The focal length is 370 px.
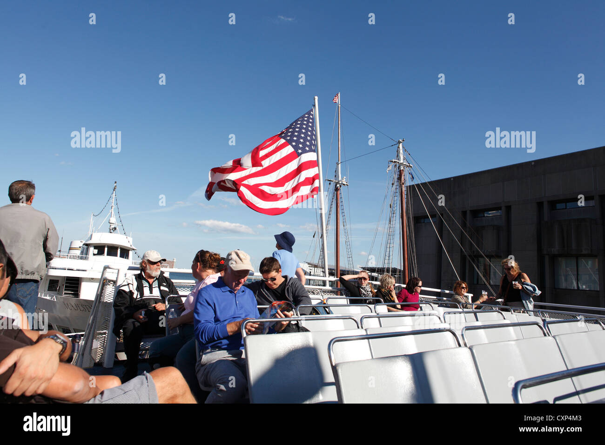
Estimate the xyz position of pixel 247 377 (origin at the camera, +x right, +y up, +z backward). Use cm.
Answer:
(-36, -101, -240)

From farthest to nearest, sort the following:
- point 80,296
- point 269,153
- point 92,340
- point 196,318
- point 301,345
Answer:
point 80,296 → point 269,153 → point 92,340 → point 196,318 → point 301,345

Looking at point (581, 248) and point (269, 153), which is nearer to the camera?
point (269, 153)

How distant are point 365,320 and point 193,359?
2.20 metres

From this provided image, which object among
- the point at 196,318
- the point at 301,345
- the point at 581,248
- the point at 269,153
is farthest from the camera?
the point at 581,248

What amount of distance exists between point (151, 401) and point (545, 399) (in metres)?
2.41

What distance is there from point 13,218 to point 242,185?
469cm

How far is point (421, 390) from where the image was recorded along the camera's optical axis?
2123 millimetres

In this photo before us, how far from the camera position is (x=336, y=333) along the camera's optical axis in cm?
300

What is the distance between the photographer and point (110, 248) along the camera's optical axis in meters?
18.9

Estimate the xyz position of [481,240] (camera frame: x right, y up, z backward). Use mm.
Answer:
(14151, -1450, -28891)

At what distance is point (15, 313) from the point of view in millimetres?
1831

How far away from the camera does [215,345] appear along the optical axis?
3135 mm

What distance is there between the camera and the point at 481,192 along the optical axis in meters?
29.7

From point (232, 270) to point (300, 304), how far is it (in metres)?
1.43

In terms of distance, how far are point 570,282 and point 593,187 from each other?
645 cm

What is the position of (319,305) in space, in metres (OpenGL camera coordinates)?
(0.22, -1.07, -4.74)

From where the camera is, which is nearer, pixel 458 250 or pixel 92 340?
pixel 92 340

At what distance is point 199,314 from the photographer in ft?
10.6

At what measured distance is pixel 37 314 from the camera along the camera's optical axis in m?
3.69

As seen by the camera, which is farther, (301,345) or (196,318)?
(196,318)

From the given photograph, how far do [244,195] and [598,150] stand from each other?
2642 cm
